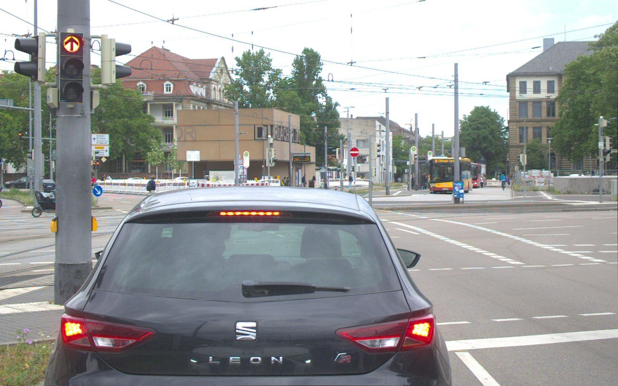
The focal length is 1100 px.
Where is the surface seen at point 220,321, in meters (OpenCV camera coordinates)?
(-0.33, 0.51, 4.27)

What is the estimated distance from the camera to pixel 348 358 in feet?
13.8

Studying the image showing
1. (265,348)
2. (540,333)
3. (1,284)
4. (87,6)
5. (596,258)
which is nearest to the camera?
(265,348)

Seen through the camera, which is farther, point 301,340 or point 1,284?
point 1,284

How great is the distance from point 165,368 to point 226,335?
0.85 ft

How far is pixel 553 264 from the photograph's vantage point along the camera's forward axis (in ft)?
67.3

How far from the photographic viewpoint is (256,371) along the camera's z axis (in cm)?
416

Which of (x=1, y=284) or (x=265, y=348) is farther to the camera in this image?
(x=1, y=284)

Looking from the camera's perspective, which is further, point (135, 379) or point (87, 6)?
point (87, 6)

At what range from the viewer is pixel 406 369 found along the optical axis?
14.0 feet

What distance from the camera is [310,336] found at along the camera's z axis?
419cm

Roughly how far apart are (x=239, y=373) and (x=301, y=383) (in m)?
0.24

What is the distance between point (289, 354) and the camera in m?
4.21

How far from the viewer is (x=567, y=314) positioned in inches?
502

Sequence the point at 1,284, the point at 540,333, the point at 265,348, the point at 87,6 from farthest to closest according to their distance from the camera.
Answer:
1. the point at 1,284
2. the point at 87,6
3. the point at 540,333
4. the point at 265,348

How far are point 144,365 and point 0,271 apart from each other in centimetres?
1531

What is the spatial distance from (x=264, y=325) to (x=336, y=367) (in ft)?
1.09

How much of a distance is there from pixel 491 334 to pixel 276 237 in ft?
22.4

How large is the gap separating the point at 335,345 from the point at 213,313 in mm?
480

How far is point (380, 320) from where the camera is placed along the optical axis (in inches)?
170

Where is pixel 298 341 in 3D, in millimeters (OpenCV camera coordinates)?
(-33, 577, 4191)

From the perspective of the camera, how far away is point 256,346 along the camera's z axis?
416 cm

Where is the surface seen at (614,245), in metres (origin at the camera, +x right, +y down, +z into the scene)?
(7.20, 1.32, 25.80)
